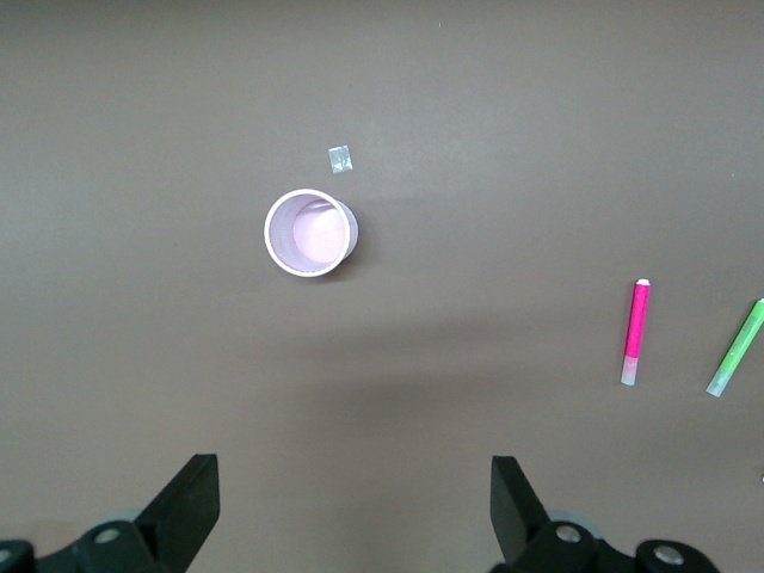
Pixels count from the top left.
Q1. How far away along the pointing direction is the small pale scrap from the gripper fingertips? Give it in millimetres. Answer in JSON.
A1. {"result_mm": 402}

Q2. Should the arm shift up or down, in the image from its camera, to be aimed at the small pale scrap? Answer in JSON.
A2. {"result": "up"}

Q3. Lateral offset, tool tip to the small pale scrap? Give it in millimetres. Answer in JSON. Use signs: + is right.
A3. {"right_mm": -47}

